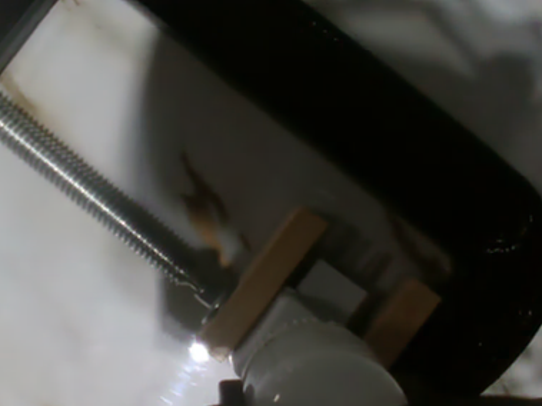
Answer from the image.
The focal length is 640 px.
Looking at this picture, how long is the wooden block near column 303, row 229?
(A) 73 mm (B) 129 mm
A
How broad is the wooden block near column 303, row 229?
16 mm
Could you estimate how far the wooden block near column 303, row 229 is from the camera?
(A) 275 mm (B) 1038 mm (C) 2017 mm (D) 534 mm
A
